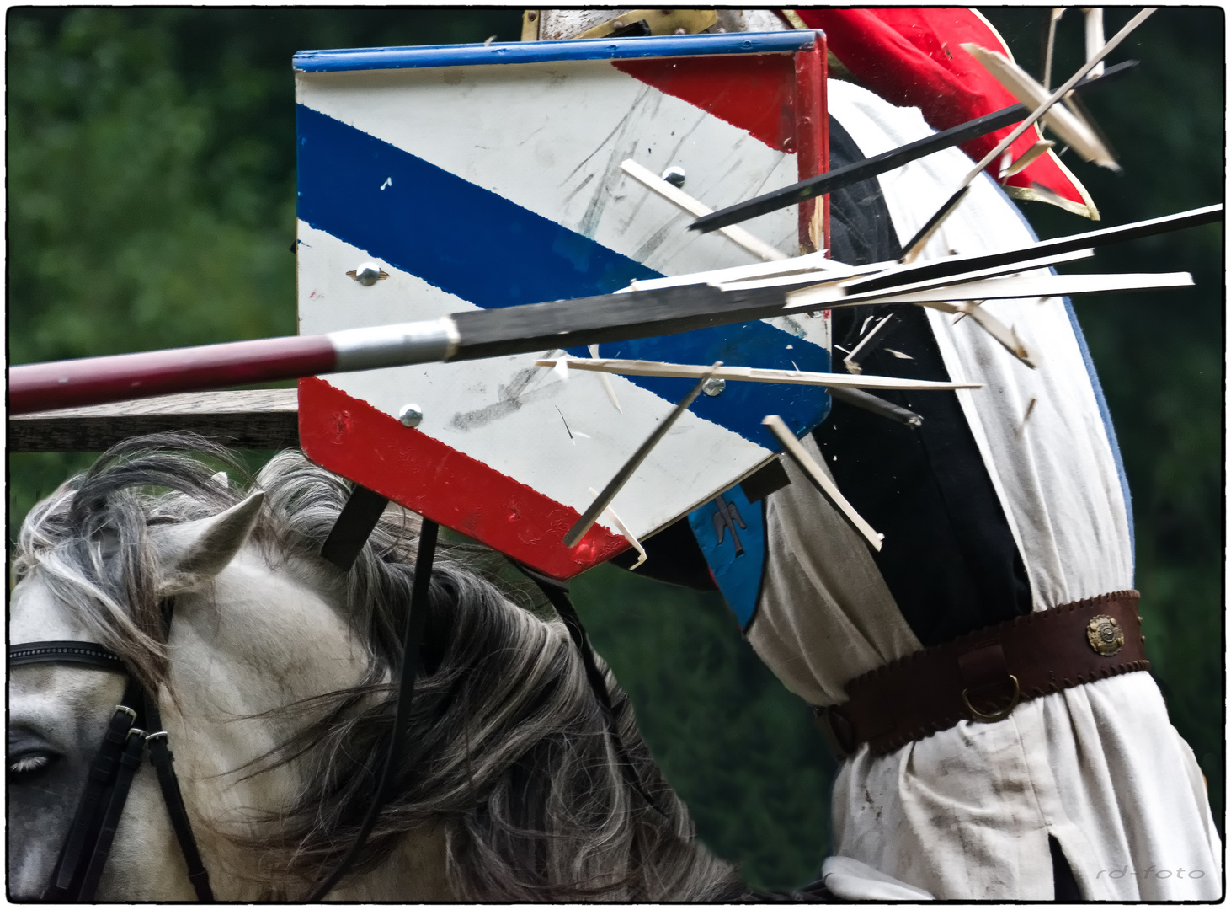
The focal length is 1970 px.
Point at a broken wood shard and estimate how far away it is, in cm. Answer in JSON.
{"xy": [884, 160], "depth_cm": 168.3}
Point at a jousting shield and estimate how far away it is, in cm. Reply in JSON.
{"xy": [538, 235], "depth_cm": 175.9}
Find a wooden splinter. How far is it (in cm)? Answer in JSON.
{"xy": [756, 376], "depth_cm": 165.6}
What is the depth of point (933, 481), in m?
1.941
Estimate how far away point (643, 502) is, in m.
1.776
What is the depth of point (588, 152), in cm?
176.2
